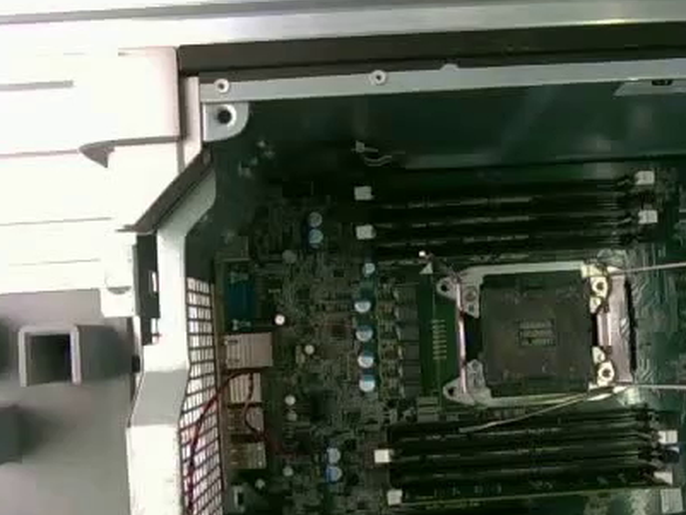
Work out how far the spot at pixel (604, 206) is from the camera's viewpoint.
about 35.8 cm
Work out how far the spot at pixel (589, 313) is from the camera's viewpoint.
about 35.2 cm
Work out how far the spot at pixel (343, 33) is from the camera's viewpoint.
about 40.1 cm
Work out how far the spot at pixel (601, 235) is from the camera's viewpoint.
about 35.7 cm
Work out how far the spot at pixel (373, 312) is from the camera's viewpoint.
about 35.9 cm
